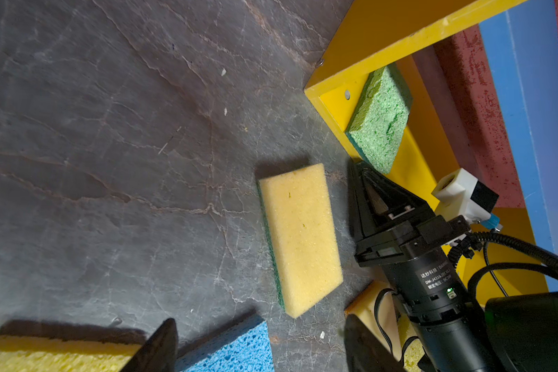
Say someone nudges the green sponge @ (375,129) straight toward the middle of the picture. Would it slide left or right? left
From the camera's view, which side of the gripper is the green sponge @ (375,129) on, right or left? right
